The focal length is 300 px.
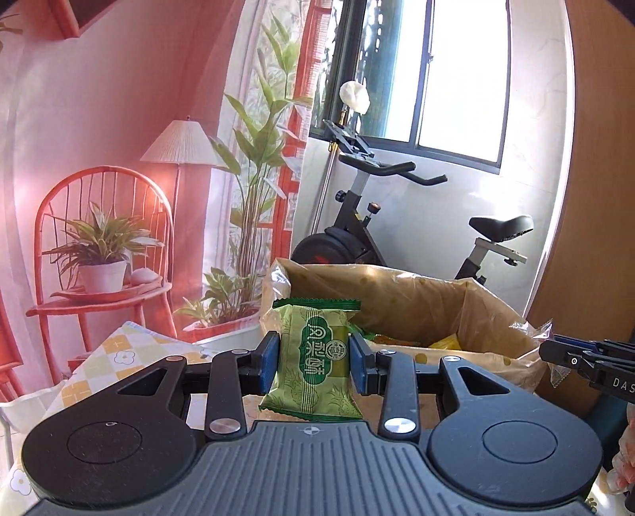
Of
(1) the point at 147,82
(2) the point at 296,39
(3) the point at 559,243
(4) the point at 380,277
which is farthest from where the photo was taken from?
(2) the point at 296,39

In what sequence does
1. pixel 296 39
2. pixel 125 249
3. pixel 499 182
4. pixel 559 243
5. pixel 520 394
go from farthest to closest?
pixel 499 182 > pixel 296 39 > pixel 125 249 > pixel 559 243 > pixel 520 394

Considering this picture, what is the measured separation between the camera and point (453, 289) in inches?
16.04

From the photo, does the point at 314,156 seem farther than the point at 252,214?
Yes

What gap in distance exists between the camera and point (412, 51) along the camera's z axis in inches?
51.22

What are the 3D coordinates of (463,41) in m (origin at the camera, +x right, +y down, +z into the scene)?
(0.804, -1.210, 1.074)

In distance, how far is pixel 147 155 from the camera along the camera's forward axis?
63.0cm

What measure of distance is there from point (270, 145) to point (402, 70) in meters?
1.101

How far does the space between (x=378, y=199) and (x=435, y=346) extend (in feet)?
3.945

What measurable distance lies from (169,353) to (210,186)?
0.516 metres

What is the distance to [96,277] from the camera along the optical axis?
628mm

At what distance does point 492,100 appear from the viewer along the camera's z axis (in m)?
1.064

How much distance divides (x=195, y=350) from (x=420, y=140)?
1466mm

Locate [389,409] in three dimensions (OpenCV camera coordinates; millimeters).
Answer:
(19, 35, 67)

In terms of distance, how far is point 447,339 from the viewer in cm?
38.3

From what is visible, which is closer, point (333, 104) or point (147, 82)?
point (147, 82)

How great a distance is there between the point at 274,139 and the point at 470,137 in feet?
3.176

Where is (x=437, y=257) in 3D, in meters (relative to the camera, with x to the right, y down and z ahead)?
(0.580, -0.053, 1.302)

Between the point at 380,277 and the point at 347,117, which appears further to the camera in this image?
the point at 347,117

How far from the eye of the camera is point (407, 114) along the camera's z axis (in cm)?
142.5

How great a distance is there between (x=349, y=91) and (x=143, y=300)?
1.469 metres

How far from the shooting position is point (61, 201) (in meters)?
0.496

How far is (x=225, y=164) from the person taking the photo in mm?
823
